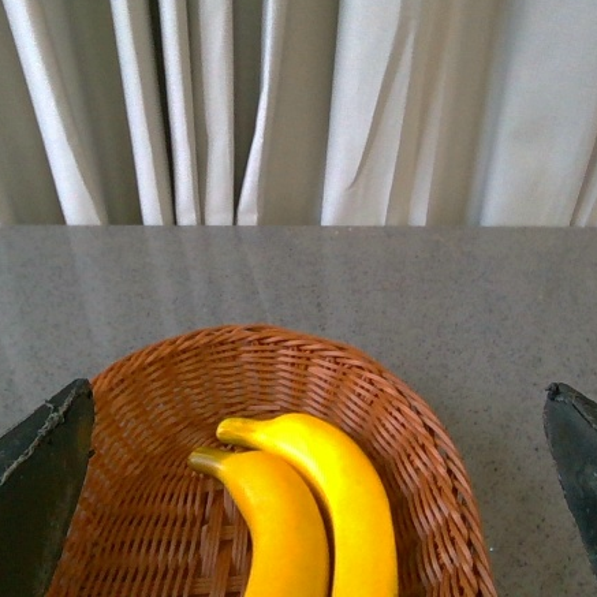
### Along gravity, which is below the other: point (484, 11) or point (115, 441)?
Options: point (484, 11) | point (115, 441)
point (115, 441)

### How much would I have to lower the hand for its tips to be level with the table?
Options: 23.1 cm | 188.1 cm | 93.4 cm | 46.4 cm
23.1 cm

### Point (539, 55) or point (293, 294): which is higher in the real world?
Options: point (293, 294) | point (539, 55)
point (539, 55)

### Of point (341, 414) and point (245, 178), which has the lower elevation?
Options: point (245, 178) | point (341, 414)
point (341, 414)

